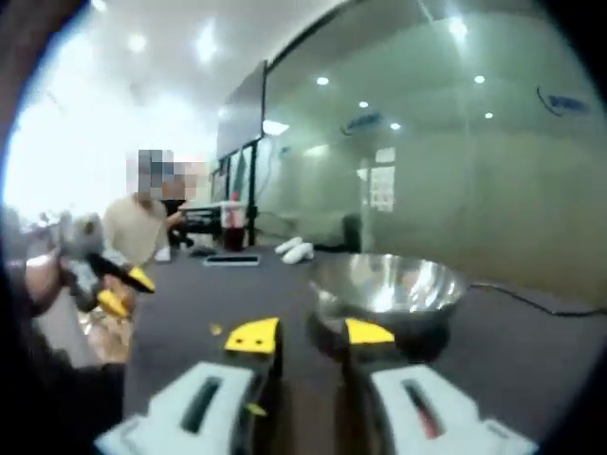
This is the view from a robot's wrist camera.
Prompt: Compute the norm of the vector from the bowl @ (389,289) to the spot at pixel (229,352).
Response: About 9.9 inches.

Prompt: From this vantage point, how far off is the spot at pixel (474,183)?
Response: About 15.7 inches.

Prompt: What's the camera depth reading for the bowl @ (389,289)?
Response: About 10.6 inches.

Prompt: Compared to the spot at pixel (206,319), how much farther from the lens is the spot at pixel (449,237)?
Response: About 9.4 inches.

